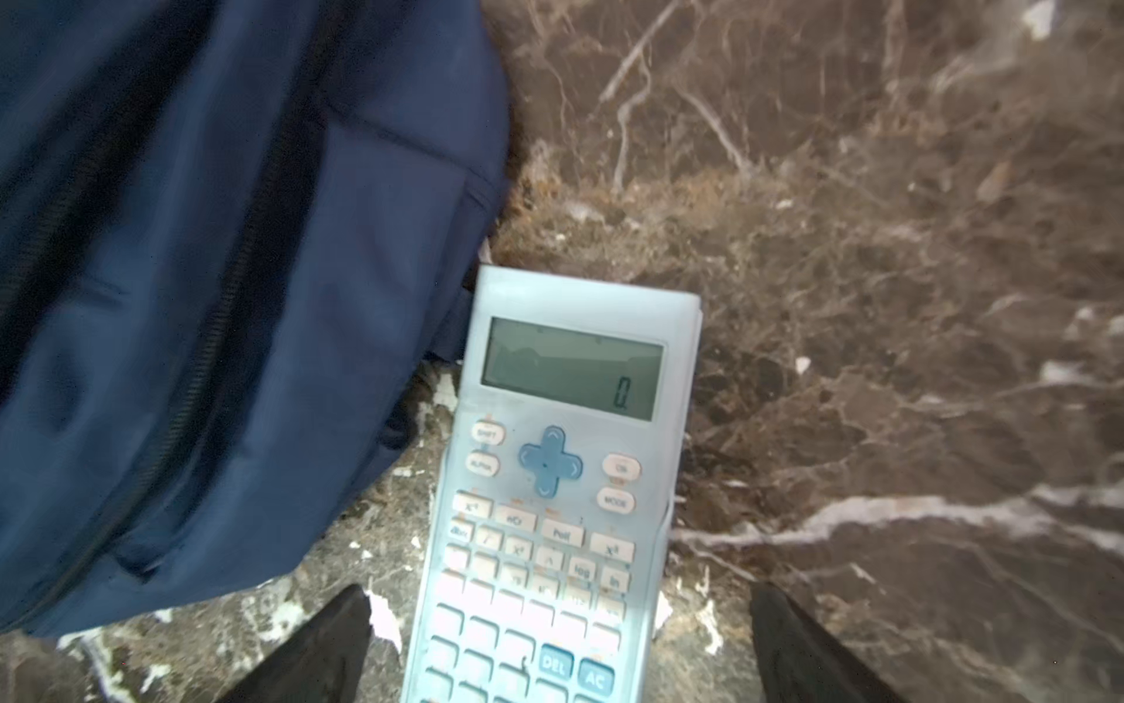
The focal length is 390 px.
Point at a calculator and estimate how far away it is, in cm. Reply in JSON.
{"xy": [559, 464], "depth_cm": 13.0}
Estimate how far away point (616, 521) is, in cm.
12.6
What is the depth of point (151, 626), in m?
0.188
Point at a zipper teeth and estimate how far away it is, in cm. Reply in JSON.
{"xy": [325, 33], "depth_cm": 10.5}
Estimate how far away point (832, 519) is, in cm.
12.4
